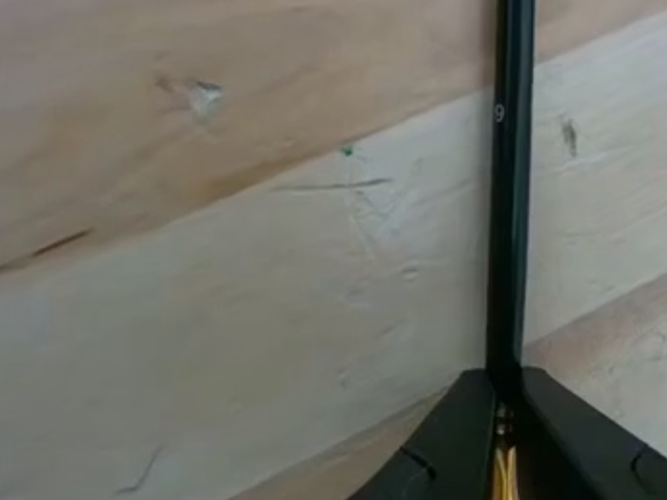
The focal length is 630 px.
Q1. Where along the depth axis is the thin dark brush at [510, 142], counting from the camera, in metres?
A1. Roughly 0.098 m.

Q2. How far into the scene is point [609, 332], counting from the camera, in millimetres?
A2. 108 mm from the camera.

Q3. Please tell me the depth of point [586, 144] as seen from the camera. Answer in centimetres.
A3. The camera is 10.1 cm from point [586, 144].

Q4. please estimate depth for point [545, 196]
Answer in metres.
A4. It's roughly 0.102 m from the lens.

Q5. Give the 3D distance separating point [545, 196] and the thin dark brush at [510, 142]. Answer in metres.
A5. Approximately 0.011 m.

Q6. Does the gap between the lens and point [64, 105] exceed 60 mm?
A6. Yes.

